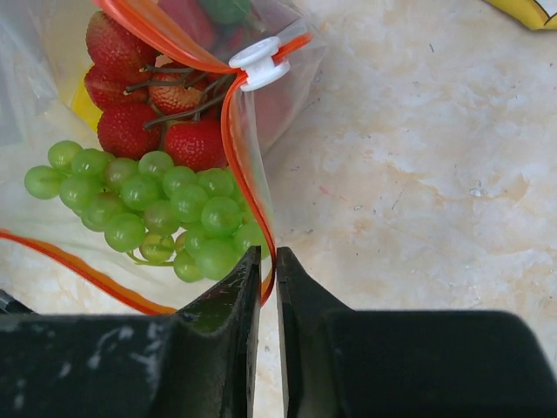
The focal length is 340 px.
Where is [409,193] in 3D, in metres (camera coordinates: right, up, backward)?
(0.100, 0.014, -0.261)

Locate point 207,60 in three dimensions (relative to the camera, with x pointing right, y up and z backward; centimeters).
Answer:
(-2.2, 4.7, -10.5)

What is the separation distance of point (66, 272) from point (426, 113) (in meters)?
0.357

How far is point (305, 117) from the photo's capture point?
0.948 ft

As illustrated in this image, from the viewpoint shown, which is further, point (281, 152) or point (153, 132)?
point (281, 152)

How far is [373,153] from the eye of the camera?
0.889 feet

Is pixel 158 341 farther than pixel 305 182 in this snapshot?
No

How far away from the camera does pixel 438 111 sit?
262 mm

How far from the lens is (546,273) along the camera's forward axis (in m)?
0.232

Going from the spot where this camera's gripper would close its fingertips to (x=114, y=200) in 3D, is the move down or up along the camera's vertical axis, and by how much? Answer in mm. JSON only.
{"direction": "up", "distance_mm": 26}

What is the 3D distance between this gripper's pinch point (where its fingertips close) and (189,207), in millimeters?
44

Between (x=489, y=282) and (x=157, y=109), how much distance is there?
0.832ft

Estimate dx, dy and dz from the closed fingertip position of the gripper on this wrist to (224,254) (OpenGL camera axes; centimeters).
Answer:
(-2.0, 0.1, -0.1)

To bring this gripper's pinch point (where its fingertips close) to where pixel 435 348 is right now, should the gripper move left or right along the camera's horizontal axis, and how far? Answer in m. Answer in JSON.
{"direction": "right", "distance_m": 0.019}

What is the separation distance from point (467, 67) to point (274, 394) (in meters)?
0.297

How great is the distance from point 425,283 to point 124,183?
21.4cm

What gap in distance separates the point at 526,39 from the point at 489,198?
4.82 inches

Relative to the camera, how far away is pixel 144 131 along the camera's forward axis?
0.199 meters

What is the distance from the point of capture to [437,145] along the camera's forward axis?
0.851 feet

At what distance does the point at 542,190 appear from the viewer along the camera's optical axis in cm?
23.8

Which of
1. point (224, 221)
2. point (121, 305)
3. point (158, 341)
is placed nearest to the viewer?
point (158, 341)

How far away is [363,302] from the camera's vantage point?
10.24 inches

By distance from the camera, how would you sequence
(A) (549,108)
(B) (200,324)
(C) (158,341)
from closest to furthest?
1. (C) (158,341)
2. (B) (200,324)
3. (A) (549,108)

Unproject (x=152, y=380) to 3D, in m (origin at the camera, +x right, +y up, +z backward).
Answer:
(-0.011, -0.015, -0.031)

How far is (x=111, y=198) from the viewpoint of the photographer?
173 mm

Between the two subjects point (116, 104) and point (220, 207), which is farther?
point (116, 104)

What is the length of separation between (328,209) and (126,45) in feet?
0.580
